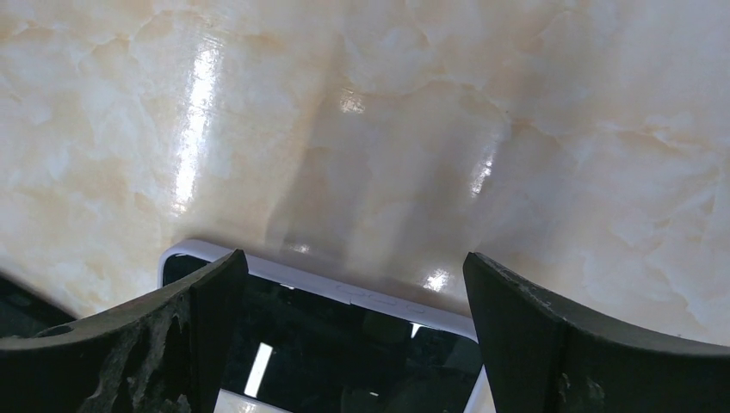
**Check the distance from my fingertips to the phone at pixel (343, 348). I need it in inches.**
1.8

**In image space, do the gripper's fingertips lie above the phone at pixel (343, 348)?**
yes

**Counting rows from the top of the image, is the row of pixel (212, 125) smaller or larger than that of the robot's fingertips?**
smaller

